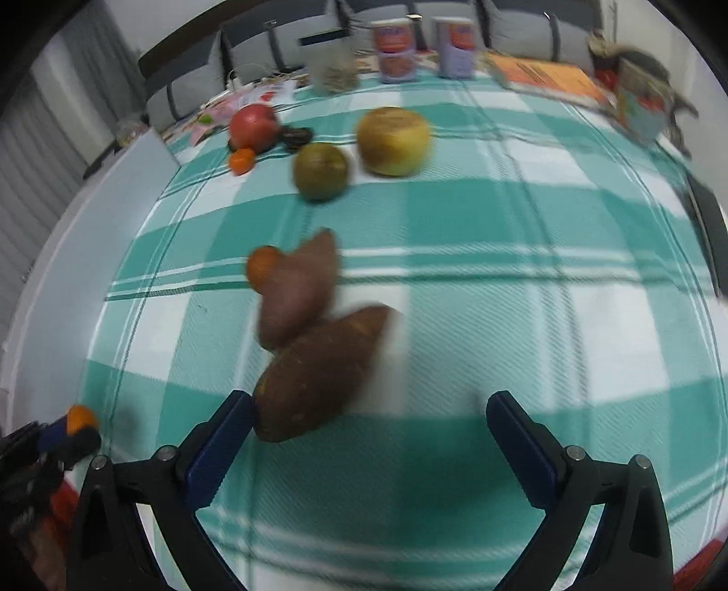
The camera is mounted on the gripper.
point [289, 501] range from camera	12 centimeters
foreground pick, point [423, 446] vs point [320, 151]	point [423, 446]
point [246, 251] depth (from camera)	20 centimeters
point [141, 277] observed depth	23 centimeters
which farther point [502, 444] or point [603, 302]	point [603, 302]
